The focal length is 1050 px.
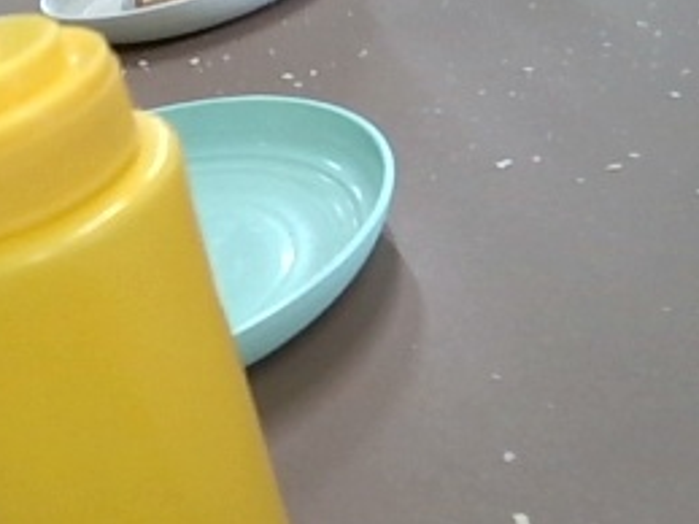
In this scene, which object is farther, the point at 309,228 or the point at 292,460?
the point at 309,228

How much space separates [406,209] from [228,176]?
0.255ft

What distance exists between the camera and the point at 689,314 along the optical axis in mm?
304

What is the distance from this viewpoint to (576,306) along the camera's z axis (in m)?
0.317

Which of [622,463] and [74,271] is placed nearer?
[74,271]

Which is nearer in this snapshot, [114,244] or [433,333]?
[114,244]

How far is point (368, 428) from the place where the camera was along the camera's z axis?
0.288 metres

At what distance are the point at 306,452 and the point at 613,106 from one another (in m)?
0.207

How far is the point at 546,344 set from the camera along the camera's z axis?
1.000 ft

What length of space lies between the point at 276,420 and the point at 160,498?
0.545 ft

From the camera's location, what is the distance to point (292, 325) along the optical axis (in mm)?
306

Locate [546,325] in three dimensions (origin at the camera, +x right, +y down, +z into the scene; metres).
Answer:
(0.055, 0.019, 0.312)

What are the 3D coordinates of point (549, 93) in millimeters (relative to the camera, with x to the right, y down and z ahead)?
(77, -67, 444)

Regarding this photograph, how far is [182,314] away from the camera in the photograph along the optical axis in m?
0.126

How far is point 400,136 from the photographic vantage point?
440 mm

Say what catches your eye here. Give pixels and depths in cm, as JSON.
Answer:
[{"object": "yellow mustard bottle", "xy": [76, 447], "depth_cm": 12.4}]

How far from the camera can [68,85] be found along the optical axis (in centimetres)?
11.5

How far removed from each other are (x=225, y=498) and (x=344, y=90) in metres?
0.372
